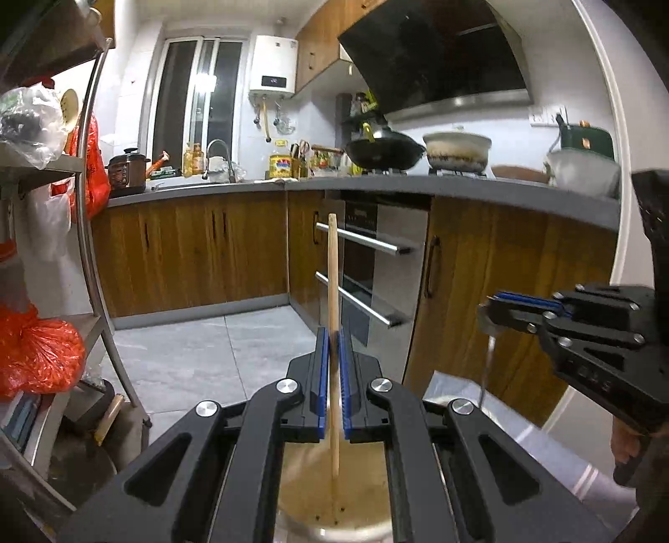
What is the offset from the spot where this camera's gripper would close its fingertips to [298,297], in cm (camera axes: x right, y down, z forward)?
(-19.2, 9.8, 135.4)

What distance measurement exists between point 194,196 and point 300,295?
2.671 ft

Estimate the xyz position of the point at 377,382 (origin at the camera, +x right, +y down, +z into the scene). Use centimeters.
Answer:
(1.6, 3.7, 8.2)

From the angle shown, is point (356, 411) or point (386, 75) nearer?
point (356, 411)

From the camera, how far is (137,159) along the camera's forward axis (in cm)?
107.9

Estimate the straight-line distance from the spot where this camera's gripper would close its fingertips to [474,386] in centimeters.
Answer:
28.9

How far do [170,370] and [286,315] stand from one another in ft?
2.525

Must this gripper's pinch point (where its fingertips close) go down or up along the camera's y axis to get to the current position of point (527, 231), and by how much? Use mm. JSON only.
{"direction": "up", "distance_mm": 109}

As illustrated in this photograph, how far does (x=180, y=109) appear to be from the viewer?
1467 mm

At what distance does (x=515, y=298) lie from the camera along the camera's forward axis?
13.8 cm

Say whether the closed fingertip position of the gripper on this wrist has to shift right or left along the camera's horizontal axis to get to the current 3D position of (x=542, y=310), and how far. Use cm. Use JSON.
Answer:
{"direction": "right", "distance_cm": 12.7}

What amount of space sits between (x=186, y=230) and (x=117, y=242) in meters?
0.436

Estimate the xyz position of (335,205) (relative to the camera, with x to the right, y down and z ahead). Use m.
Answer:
(0.016, -0.262, 0.958)

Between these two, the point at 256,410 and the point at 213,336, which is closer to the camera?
the point at 256,410

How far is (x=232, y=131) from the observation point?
1.732 meters

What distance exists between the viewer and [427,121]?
3.612ft

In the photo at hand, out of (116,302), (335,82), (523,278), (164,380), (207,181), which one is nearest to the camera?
(523,278)

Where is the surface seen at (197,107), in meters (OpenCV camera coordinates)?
(-1.072, -1.330, 1.530)

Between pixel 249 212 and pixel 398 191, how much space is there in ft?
3.296

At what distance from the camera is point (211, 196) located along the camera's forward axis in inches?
49.08

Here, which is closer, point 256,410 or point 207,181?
point 256,410

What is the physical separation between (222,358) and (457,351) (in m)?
1.019

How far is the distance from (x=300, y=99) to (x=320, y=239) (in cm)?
139.2

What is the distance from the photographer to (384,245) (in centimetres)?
65.3

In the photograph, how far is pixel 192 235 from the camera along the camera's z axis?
1259 millimetres

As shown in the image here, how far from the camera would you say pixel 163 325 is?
1.304 m

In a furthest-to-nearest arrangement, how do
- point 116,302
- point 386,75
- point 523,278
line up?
point 116,302 → point 386,75 → point 523,278
